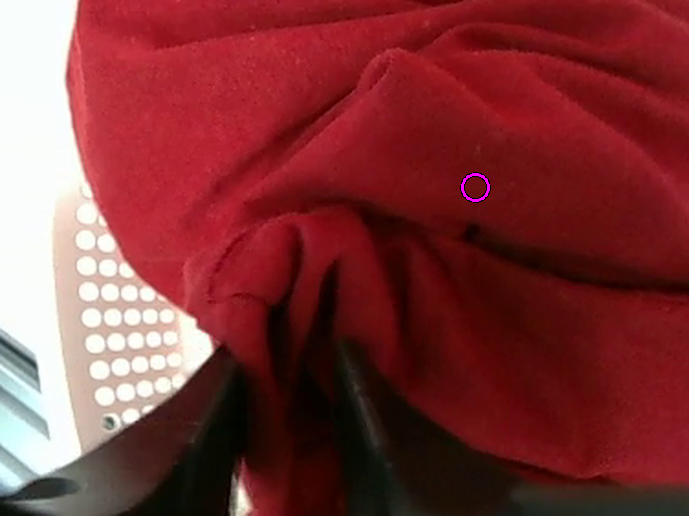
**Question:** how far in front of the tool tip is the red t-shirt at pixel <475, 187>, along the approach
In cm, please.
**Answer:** 1.7 cm

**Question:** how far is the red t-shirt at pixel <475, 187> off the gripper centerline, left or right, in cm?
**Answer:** 3.5 cm right

